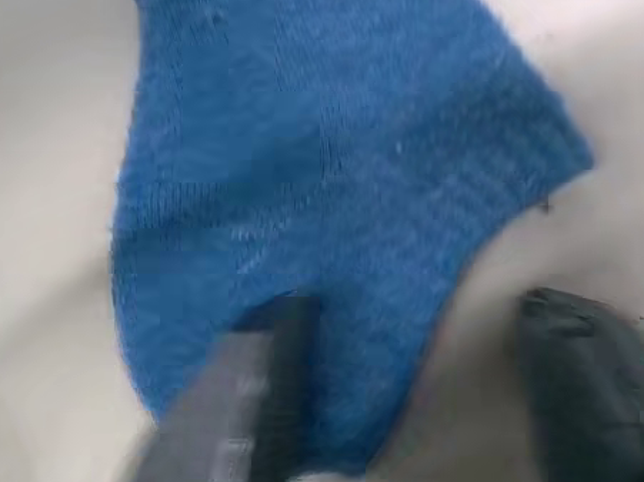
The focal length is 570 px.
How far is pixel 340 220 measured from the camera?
0.099 metres

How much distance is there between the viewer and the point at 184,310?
102mm

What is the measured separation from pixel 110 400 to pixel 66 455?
1.3 centimetres

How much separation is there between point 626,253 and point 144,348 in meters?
0.088

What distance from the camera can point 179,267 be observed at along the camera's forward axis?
10.5cm

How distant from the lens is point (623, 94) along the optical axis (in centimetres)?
10.3

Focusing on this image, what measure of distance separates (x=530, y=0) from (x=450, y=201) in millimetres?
50

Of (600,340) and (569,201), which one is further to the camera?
(569,201)

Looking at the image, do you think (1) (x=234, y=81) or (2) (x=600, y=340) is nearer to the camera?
(2) (x=600, y=340)

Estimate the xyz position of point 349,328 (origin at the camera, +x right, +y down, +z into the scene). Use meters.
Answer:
(0.005, 0.015, 0.093)

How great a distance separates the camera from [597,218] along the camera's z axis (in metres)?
0.099

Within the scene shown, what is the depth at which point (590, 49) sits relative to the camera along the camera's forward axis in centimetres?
10.6

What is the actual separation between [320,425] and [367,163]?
0.045 meters

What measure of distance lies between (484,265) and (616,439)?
40 millimetres

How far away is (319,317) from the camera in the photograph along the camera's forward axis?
0.094m

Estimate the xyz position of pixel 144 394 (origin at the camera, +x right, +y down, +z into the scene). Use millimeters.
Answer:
(-34, 29, 109)

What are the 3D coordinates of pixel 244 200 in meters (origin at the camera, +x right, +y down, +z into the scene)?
(-0.014, -0.007, 0.105)

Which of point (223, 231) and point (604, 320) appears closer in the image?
point (604, 320)

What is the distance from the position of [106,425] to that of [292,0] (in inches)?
3.54

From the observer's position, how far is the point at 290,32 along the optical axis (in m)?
0.109

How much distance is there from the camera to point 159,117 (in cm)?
11.2
